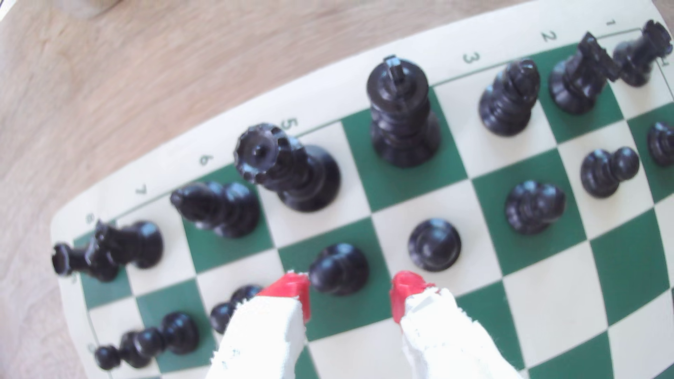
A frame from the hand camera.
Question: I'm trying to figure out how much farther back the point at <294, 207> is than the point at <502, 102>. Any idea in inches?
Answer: 1.0 inches.

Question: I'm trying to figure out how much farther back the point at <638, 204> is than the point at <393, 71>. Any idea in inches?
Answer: 1.6 inches.

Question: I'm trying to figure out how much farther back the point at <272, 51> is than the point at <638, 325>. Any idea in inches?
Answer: 1.5 inches.

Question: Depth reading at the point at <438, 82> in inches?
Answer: 6.2 inches.

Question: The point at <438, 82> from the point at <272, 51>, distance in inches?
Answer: 2.8 inches.

